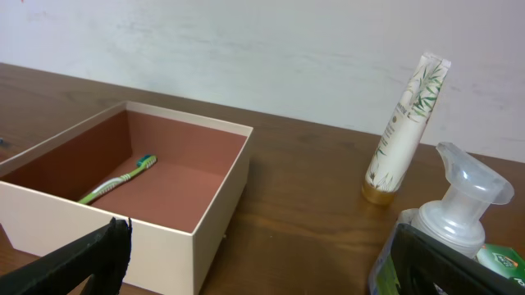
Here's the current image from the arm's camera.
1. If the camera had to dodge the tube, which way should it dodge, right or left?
Left.
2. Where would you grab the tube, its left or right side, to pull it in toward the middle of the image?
Left.
